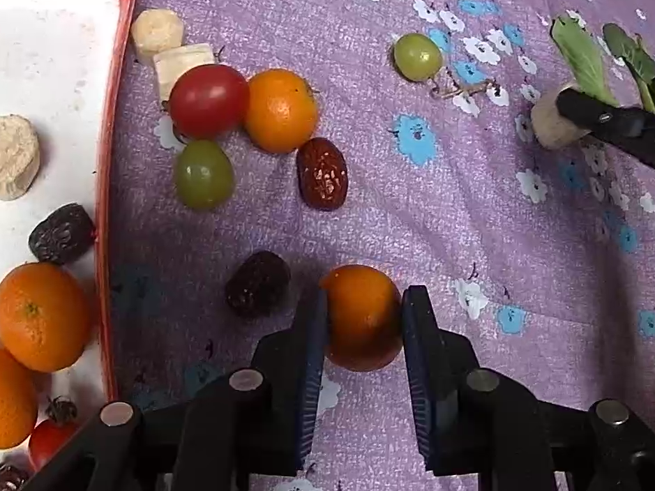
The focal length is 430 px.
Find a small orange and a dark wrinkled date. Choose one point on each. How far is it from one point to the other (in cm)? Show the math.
Small orange: pixel (281, 116), depth ≈ 16.8 cm
Dark wrinkled date: pixel (324, 176), depth ≈ 17.9 cm
Offset in the image plane ≈ 2.9 cm
Depth offset = 17.9 - 16.8 = 1.1 cm
Distance = sqrt(offset in the image plane^2 + depth offset^2) = sqrt(2.9^2 + 1.1^2) = 3.1 cm
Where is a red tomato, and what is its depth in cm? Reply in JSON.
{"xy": [208, 101], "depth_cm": 14.8}
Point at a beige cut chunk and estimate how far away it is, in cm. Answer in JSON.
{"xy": [6, 145], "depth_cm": 11.7}
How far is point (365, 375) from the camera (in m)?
0.17
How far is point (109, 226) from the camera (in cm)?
14.8
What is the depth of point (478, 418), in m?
0.07
